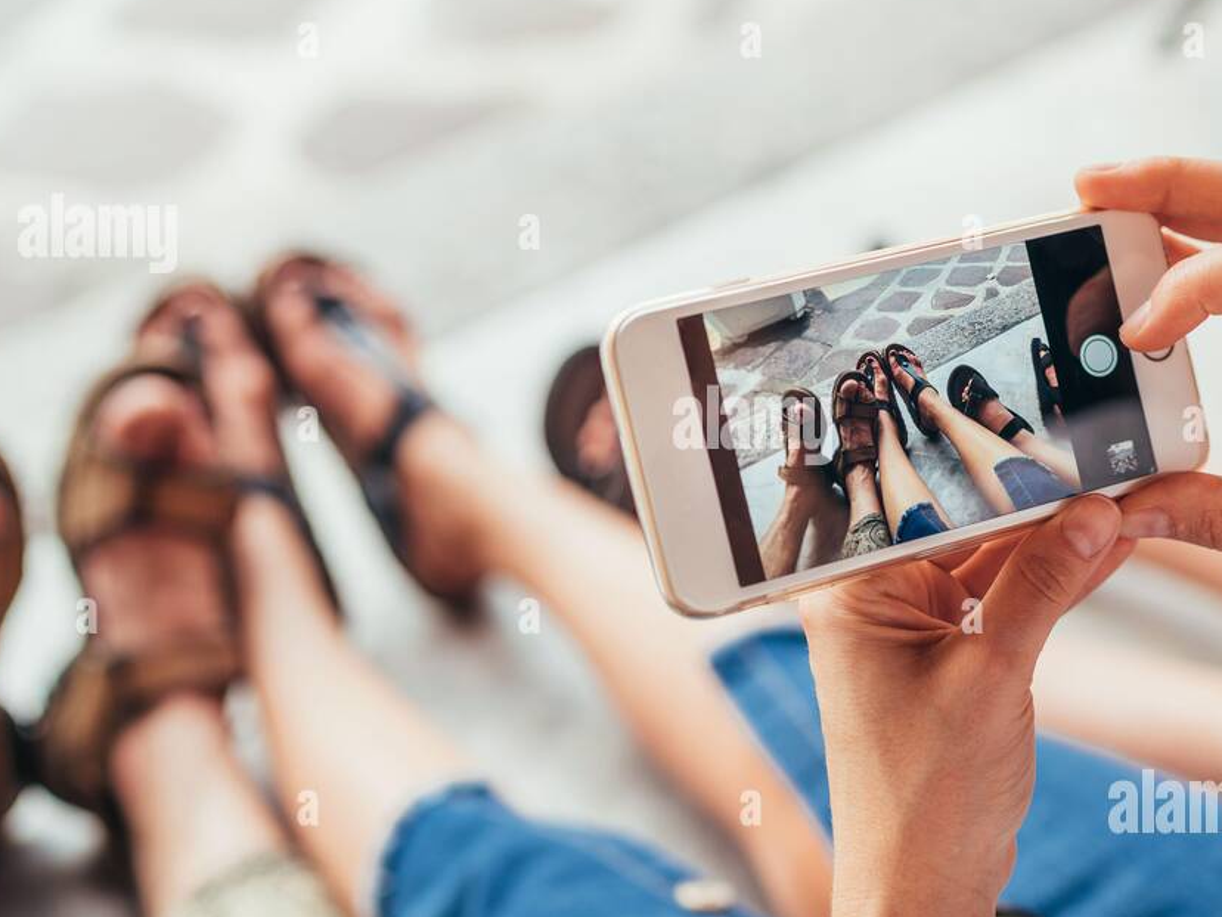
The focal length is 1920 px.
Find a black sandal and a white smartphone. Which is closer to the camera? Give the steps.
Black sandal: pixel (396, 427), depth ≈ 87.2 cm
White smartphone: pixel (912, 454), depth ≈ 52.1 cm
Depths: 52.1 < 87.2
Closer: white smartphone
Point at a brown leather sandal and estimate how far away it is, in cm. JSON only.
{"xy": [105, 517], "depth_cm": 81.4}
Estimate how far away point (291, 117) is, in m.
1.068
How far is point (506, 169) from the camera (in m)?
1.049
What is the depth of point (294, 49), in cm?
110.0
